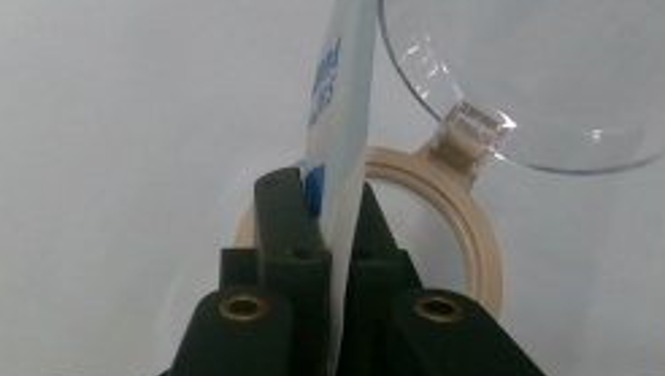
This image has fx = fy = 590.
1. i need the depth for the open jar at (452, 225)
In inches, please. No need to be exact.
About 7 inches.
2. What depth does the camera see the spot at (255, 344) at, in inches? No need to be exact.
About 3 inches.
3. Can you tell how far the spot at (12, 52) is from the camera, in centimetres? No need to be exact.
About 29 centimetres.
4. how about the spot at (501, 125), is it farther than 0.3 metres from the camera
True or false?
False.
